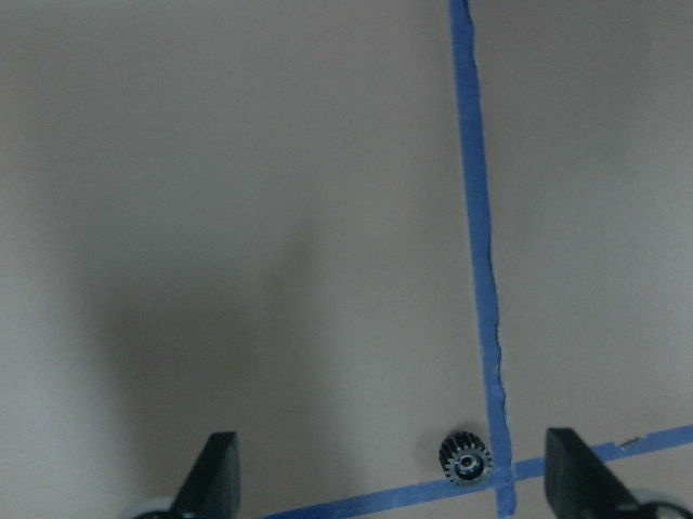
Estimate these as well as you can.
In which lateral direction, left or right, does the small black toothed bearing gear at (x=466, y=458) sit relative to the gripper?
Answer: Right
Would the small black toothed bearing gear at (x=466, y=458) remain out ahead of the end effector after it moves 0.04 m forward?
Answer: Yes
